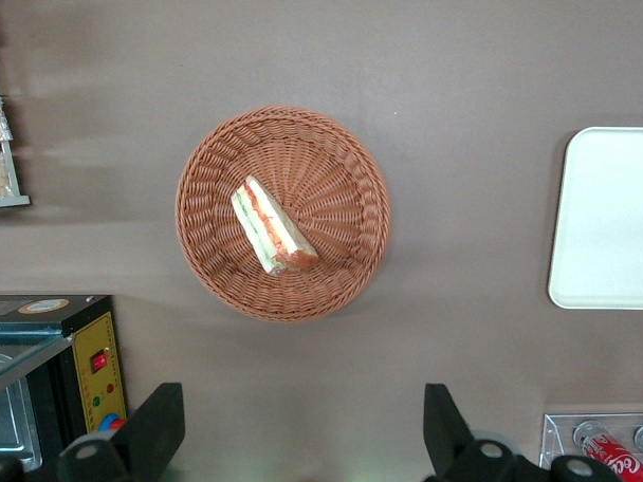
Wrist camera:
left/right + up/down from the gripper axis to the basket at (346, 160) 26 millimetres right, 120 millimetres up
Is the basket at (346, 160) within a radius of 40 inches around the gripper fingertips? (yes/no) Yes
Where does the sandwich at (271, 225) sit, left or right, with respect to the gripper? Left
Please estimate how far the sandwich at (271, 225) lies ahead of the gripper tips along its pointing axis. 363 millimetres
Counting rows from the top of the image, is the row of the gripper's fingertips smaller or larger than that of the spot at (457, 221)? Larger
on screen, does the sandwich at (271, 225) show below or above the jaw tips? Above
